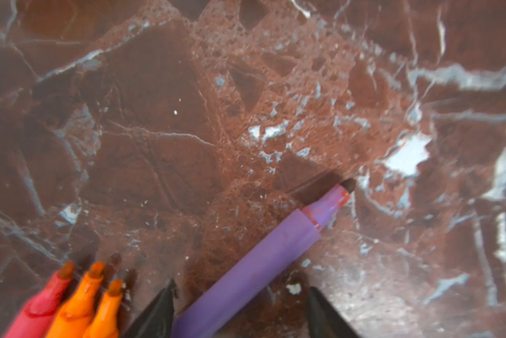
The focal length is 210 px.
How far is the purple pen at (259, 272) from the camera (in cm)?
8.8
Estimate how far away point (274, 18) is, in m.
0.102
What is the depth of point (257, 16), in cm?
10.3
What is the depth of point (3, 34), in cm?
12.0
